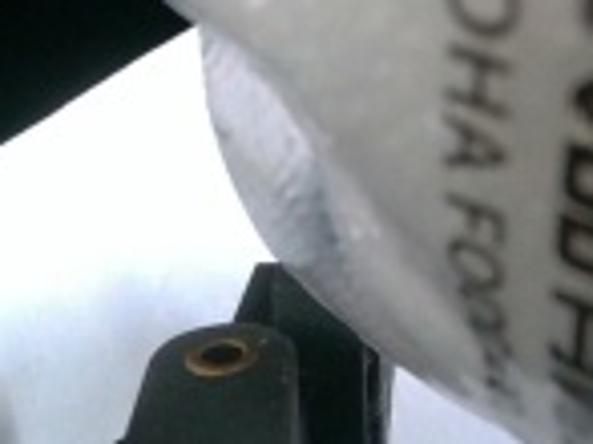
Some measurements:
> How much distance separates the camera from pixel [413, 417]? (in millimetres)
221 millimeters
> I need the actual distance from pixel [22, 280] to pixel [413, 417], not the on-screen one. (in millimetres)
158 millimeters
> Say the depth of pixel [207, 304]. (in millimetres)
274 millimeters
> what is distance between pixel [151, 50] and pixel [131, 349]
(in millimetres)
148 millimeters
